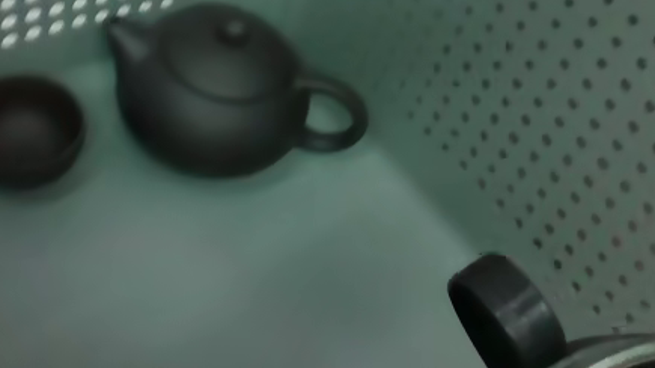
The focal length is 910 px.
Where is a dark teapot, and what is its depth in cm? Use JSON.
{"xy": [216, 91], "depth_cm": 35.7}
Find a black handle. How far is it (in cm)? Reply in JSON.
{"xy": [316, 141], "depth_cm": 39.4}
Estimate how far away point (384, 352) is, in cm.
34.3
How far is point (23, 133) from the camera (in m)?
0.37
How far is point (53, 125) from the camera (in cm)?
37.3
